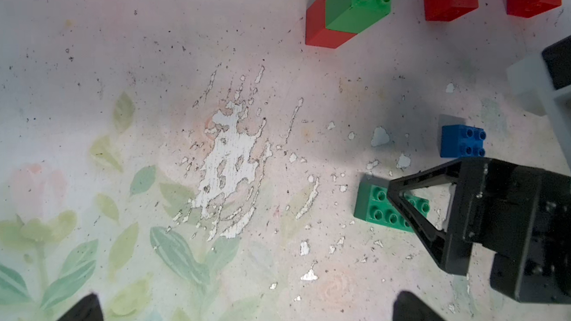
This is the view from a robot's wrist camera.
Query: What's the left/right, up/down, in/out move that gets the jaws onto the dark green oblong lego brick at <358, 3> (cm)? Leave out the unit. Use signs: + is left and up and forward.
Result: -8.0, 6.7, 16.5
Query: How far are the fingers' ends from the small blue brick at <464, 138> (cm)? Leave out the unit.
Result: 29.5
